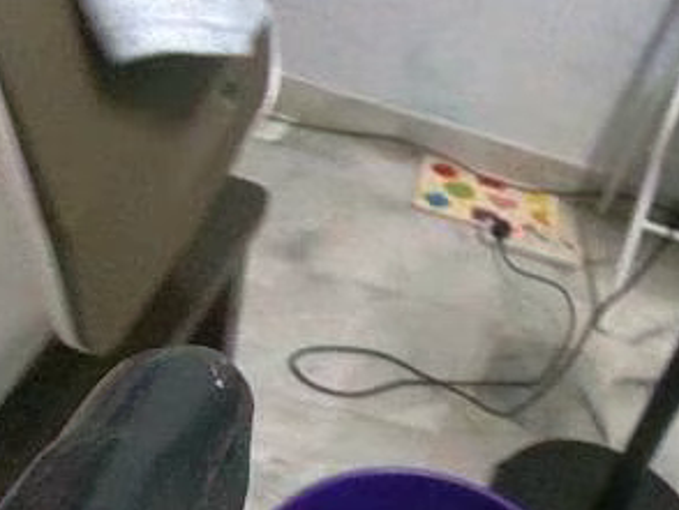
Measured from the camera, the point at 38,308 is 46 centimeters away.
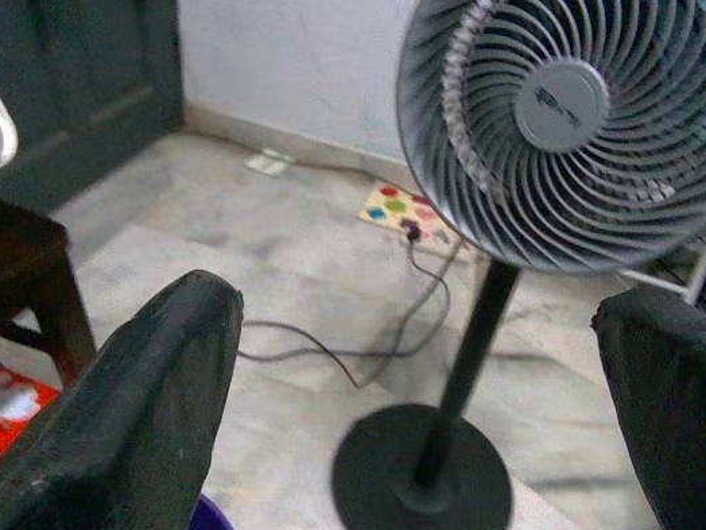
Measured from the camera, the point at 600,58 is 35 centimeters away.
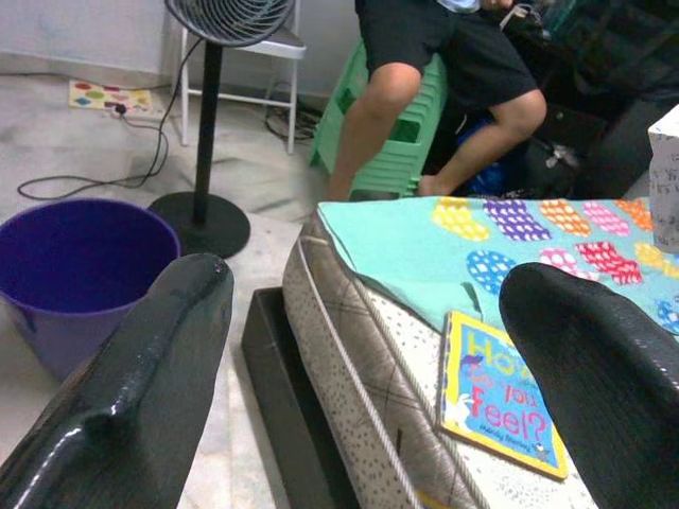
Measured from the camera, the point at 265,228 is 133 centimeters away.
